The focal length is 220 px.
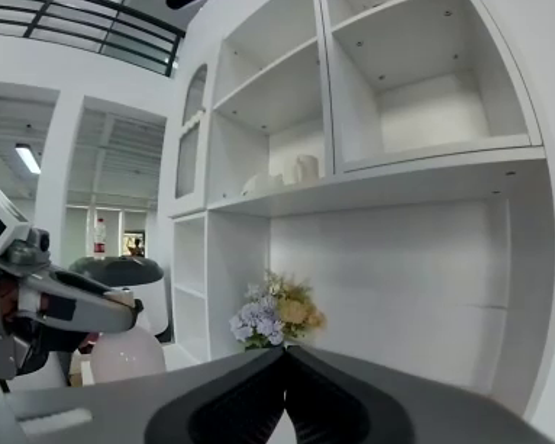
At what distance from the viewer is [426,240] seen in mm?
423

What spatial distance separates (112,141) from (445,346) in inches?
122.54

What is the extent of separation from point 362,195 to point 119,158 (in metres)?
3.296

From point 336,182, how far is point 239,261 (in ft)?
1.444

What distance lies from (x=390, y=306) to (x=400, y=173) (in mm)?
349

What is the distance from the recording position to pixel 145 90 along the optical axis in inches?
62.95

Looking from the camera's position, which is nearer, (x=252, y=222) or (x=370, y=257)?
(x=370, y=257)

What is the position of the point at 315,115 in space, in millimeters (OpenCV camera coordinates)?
(114, -336, 652)

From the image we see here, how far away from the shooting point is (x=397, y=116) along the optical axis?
1.571ft

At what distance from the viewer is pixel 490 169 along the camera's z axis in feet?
0.667

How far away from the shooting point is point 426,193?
355mm

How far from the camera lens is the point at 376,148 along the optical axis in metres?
0.451

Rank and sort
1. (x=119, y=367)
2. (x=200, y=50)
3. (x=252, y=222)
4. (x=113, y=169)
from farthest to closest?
(x=113, y=169) > (x=200, y=50) > (x=252, y=222) > (x=119, y=367)

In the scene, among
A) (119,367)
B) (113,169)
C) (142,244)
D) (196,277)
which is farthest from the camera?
(142,244)

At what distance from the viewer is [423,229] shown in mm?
430

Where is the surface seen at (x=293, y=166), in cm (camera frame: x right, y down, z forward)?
(3.4, -12.4, 47.9)

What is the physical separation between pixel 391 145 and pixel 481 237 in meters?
0.293

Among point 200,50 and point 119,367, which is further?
point 200,50

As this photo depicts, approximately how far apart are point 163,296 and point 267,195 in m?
0.990

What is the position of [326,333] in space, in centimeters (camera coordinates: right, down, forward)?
(14.1, 32.1, 57.4)

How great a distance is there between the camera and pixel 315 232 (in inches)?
25.15

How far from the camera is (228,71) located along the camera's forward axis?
0.662 metres
